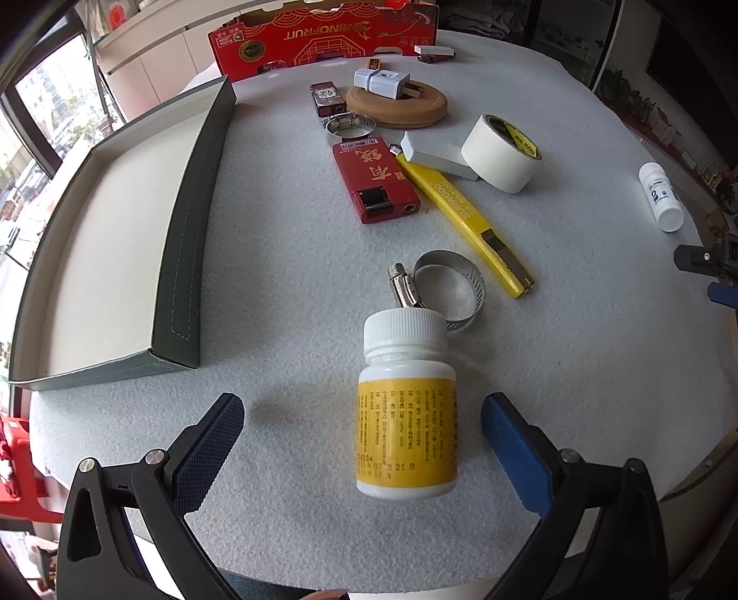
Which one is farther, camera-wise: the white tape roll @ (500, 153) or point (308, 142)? Point (308, 142).
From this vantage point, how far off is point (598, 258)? 13.7 cm.
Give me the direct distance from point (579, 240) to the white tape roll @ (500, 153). 7.9 cm.
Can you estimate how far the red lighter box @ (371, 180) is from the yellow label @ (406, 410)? 12.1 cm.
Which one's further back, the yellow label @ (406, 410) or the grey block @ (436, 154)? The grey block.
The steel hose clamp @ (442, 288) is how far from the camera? 13.1 cm.
